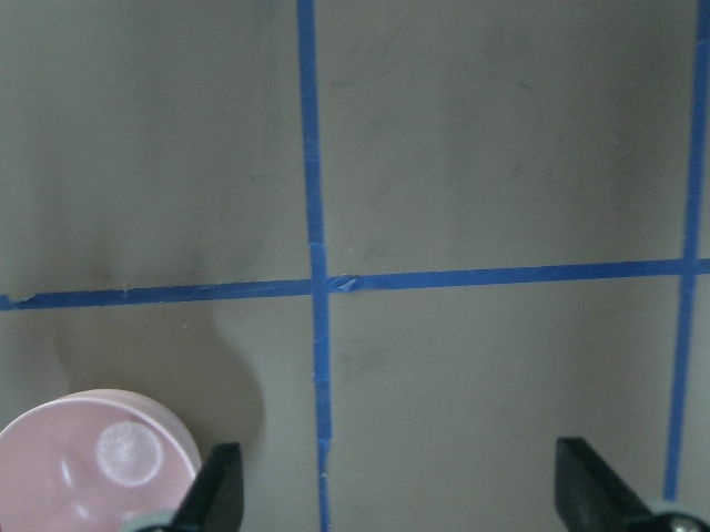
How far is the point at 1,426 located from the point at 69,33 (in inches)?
10.55

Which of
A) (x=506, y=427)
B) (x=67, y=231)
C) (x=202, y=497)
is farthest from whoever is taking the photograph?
(x=506, y=427)

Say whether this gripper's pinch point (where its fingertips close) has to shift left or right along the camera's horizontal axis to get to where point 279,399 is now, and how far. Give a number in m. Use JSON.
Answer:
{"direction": "left", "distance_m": 0.067}

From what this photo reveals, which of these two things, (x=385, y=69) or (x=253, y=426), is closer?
(x=385, y=69)

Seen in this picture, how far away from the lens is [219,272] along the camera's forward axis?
35.3 cm

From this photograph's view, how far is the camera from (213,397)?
36.4 cm

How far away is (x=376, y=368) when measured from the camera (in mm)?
368

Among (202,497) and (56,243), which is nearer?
(202,497)

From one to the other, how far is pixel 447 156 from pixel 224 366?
21.3 centimetres

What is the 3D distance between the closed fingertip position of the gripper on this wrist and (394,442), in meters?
0.227

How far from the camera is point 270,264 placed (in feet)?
1.163

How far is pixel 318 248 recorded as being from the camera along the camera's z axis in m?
0.355

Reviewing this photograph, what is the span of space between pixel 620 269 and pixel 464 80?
0.575ft

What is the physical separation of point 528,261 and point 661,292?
10.3cm

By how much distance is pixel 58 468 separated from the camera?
35.9 centimetres

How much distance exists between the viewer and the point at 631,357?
381 mm

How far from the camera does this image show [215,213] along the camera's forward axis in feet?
1.141

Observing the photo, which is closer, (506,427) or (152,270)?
(152,270)

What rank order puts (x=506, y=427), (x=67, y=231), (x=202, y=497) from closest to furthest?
(x=202, y=497), (x=67, y=231), (x=506, y=427)

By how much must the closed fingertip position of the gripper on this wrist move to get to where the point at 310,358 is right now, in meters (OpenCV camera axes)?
(-0.045, 0.006, 0.204)

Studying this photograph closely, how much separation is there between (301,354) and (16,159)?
228mm

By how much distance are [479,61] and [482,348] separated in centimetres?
19.9

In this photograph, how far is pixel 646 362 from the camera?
382mm

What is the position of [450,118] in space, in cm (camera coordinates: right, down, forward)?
(6.4, -10.2, 35.0)

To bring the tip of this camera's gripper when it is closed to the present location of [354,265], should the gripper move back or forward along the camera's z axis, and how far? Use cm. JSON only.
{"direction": "forward", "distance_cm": 19.8}

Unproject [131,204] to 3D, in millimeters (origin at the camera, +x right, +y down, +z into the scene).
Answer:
(-150, -42, 344)

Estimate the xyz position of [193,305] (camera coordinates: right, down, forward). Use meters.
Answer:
(-0.112, 0.026, 0.355)
